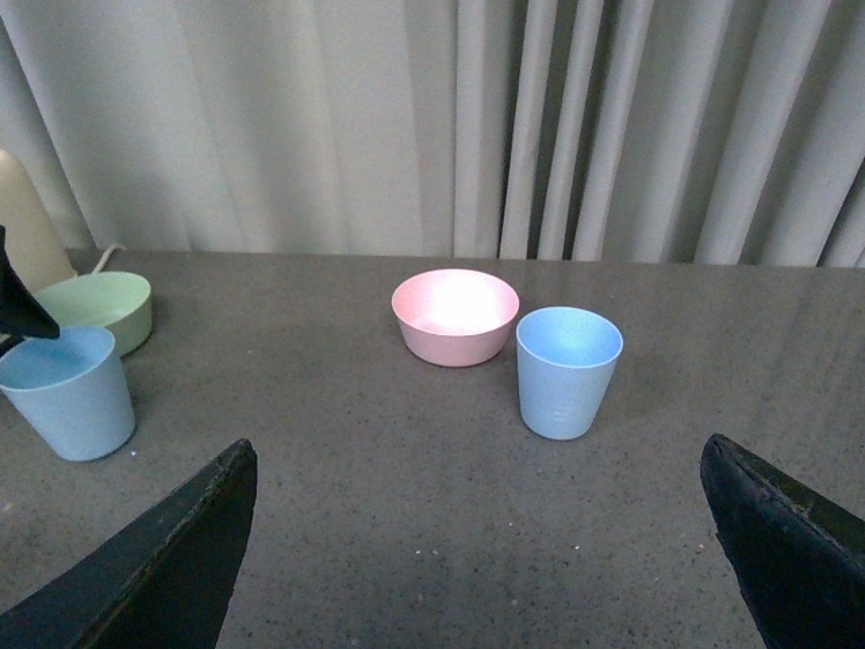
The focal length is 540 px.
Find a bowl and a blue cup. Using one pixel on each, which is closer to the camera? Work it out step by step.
Bowl: at (454, 311), depth ~ 56.0 cm
Blue cup: at (569, 348), depth ~ 43.5 cm
Depths: 43.5 < 56.0
Answer: blue cup
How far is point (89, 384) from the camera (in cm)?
37.4
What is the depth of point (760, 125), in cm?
57.1
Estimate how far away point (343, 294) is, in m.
0.618
